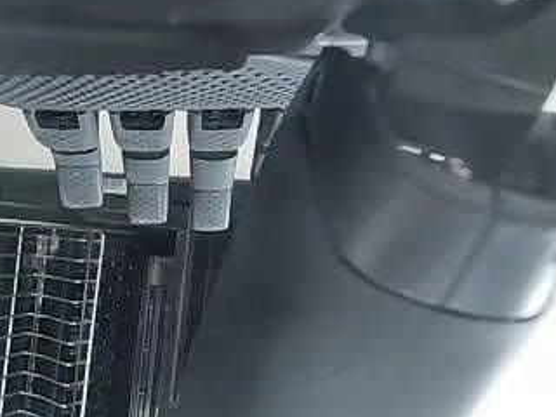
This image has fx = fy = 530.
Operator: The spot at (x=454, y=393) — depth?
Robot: 2.7 inches
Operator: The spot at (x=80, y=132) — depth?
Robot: 5.3 inches
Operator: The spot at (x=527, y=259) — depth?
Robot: 2.5 inches
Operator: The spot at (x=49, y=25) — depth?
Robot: 2.3 inches
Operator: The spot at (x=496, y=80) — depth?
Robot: 2.7 inches
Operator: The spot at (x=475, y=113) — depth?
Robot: 2.6 inches
